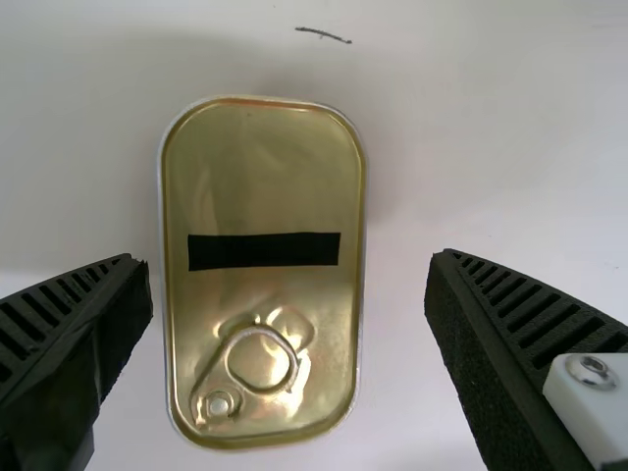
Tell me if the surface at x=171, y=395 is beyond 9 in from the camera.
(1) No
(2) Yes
(1) No
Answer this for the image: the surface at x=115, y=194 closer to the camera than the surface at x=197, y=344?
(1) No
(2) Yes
(1) No
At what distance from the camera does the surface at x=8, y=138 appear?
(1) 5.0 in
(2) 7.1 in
(1) 5.0 in
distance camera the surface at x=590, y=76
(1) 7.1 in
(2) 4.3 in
(1) 7.1 in
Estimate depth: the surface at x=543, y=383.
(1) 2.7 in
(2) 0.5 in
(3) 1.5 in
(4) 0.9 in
(1) 2.7 in
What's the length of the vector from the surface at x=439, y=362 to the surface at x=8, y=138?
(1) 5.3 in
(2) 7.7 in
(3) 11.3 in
(2) 7.7 in
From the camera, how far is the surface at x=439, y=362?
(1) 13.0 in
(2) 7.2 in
(2) 7.2 in
